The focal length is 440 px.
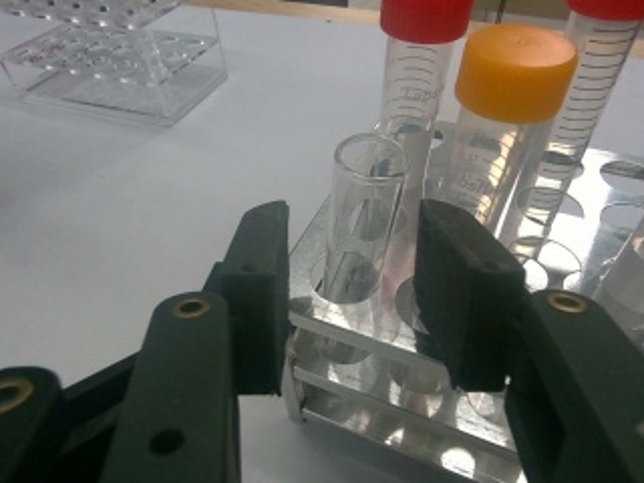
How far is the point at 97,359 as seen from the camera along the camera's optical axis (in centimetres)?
18.5

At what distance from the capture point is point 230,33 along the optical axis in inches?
17.06

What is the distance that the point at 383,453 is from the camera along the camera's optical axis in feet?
0.51

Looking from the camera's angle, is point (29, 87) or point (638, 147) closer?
point (638, 147)

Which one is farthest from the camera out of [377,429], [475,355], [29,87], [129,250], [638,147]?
[29,87]

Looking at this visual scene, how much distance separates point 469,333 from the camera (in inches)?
2.95

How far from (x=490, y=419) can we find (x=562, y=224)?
59mm

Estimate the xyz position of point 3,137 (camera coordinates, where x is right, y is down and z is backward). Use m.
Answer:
(-0.231, -0.075, -0.314)

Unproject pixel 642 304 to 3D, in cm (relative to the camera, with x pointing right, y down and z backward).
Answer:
(7.3, 1.5, -9.9)

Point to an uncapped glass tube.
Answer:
(361, 216)

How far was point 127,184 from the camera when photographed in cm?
26.9

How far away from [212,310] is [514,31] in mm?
79

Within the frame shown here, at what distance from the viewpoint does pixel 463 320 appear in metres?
0.07

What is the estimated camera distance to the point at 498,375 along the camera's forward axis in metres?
0.08

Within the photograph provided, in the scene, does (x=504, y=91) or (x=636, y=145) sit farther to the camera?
(x=636, y=145)

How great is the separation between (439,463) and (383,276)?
71 millimetres

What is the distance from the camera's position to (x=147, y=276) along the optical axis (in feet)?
0.71

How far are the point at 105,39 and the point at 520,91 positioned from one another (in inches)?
12.03
